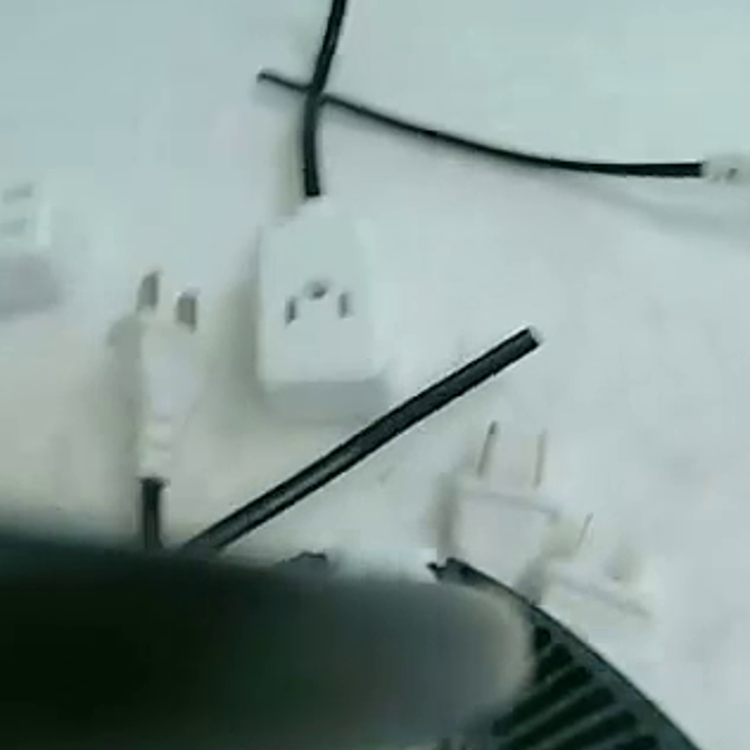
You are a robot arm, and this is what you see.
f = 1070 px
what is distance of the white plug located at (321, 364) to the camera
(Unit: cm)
Looks like 23.5 centimeters.
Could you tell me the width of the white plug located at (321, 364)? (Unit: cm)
Looks like 2.7 centimeters.
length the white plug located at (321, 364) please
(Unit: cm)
Maybe 5.1 centimeters.
